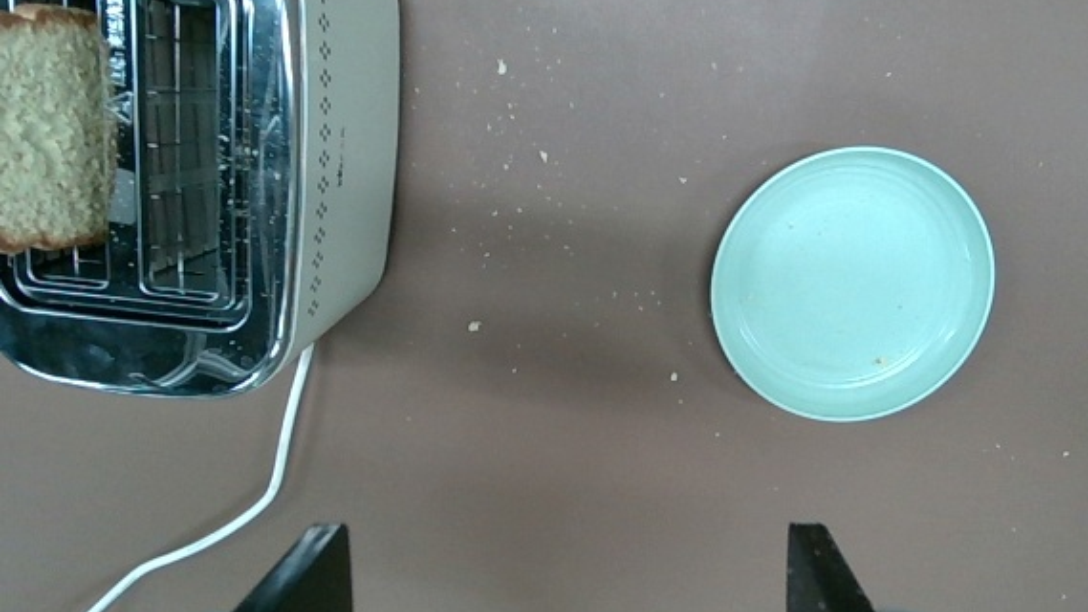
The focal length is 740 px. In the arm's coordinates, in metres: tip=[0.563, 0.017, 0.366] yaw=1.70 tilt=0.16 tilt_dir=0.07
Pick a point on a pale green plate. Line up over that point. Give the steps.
Pale green plate: pixel (855, 282)
Going straight down, the gripper lands at: (608, 216)
Gap right in the picture ≈ 0.177 m
Gap up in the picture ≈ -0.050 m
Picture right, in the arm's axes = (cos(yaw), sin(yaw)) = (cos(1.70), sin(1.70)) = (-0.129, 0.992)
Picture up, in the arm's axes = (-sin(yaw), cos(yaw)) = (-0.992, -0.129)
Move = gap right × picture right + gap up × picture up = 0.177 × (-0.129, 0.992) + (-0.050) × (-0.992, -0.129) = (0.027, 0.182) m
Goal = tip + move = (0.563, 0.017) + (0.027, 0.182) = (0.590, 0.199) m
Distance to move = √(0.027² + 0.182²) = 0.184 m
Lined up to begin with (within 0.02 m)? 0.184 ≥ 0.02, so no
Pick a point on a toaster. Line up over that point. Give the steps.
Toaster: pixel (327, 100)
Going straight down, the gripper lands at: (608, 216)
Gap right in the picture ≈ -0.133 m
Gap up in the picture ≈ 0.089 m
Picture right, in the arm's axes = (cos(yaw), sin(yaw)) = (cos(1.70), sin(1.70)) = (-0.129, 0.992)
Picture up, in the arm's axes = (-sin(yaw), cos(yaw)) = (-0.992, -0.129)
Move = gap right × picture right + gap up × picture up = -0.133 × (-0.129, 0.992) + 0.089 × (-0.992, -0.129) = (-0.071, -0.143) m
Goal = tip + move = (0.563, 0.017) + (-0.071, -0.143) = (0.492, -0.126) m
Distance to move = √((-0.071)² + (-0.143)²) = 0.160 m
Lined up to begin with (within 0.02 m)? 0.160 ≥ 0.02, so no
